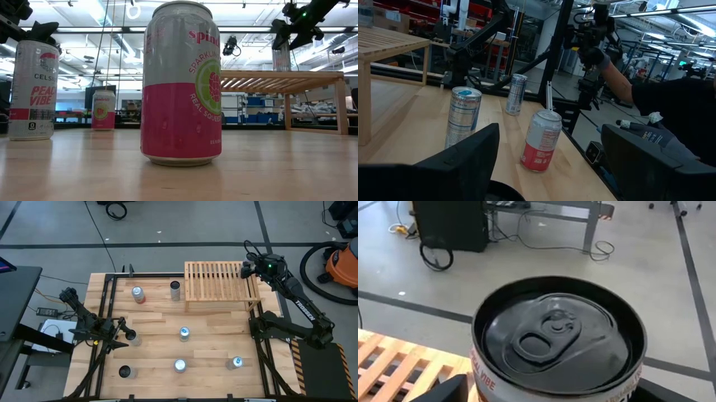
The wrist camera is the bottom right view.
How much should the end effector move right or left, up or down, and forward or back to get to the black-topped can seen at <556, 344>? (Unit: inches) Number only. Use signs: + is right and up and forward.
+0.0, +0.9, -0.6
